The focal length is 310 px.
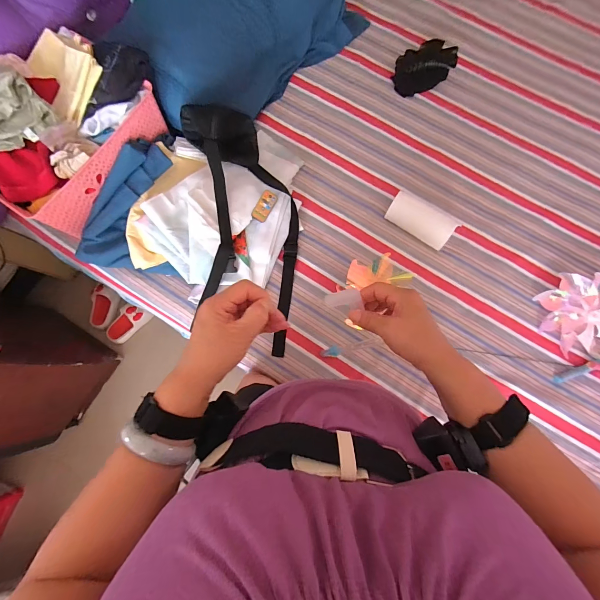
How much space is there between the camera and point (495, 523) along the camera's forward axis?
0.623 feet

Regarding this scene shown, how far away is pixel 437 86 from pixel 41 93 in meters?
1.018

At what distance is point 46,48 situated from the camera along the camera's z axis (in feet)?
2.303

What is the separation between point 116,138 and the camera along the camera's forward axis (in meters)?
0.695

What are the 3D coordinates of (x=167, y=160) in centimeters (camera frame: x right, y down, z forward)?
(-33.1, -34.9, 77.4)

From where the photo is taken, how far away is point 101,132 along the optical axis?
690mm

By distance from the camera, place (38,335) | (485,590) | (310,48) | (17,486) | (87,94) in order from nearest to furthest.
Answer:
(485,590) < (87,94) < (310,48) < (17,486) < (38,335)

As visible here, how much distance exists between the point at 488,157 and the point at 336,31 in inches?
22.99

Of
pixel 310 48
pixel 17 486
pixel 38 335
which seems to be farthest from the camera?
pixel 38 335

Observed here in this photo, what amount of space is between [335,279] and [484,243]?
42.5cm

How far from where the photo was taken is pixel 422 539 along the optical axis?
0.575ft

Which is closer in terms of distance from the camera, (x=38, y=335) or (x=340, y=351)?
(x=340, y=351)

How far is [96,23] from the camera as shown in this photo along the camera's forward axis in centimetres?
83.1

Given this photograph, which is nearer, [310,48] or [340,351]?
[340,351]

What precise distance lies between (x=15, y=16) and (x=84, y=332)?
1.008 m

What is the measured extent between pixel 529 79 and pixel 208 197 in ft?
3.623

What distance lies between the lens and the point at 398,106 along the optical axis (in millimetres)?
934

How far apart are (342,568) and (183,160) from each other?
0.872 meters

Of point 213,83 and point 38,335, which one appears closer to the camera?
point 213,83

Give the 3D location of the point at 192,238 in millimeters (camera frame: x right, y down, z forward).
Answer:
(-261, -149, 749)

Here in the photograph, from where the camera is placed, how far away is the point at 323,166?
0.899 meters

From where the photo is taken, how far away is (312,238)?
33.42 inches

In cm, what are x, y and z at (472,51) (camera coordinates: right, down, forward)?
(58.4, -83.8, 104.4)
